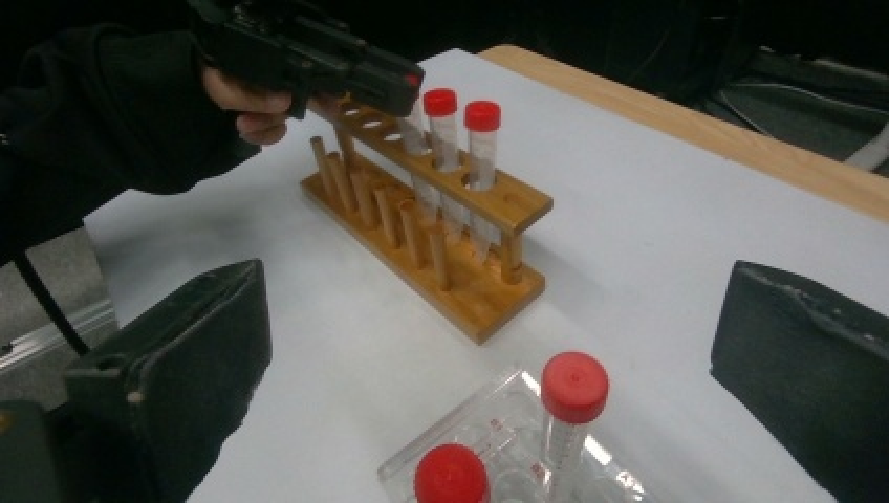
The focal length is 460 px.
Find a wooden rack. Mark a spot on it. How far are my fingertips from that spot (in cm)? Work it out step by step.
Where the fingertips would meet: at (479, 277), depth ≈ 11.2 cm
Wooden rack: at (476, 290), depth ≈ 31.8 cm
Ahead = object depth - fingertip depth = 31.8 - 11.2 = 20.6 cm
Right of the fingertips ≈ 1.4 cm
Down from the fingertips ≈ 2.1 cm
Straight-line distance = sqrt(ahead^2 + right^2 + down^2) = sqrt(20.6^2 + 1.4^2 + 2.1^2) = 20.8 cm
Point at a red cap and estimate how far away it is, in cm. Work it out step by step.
Location: (575, 376)
Edge pixels: (574, 353), (574, 422)
Size in the image = 422 - 353 = 69 px
Real size ≈ 2.1 cm
Distance from the camera = focal length * real size / size in the image = 460 * 2.1 / 69 = 14.0 cm
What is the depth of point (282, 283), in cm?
35.8
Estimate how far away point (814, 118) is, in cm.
154.8
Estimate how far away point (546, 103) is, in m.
0.52
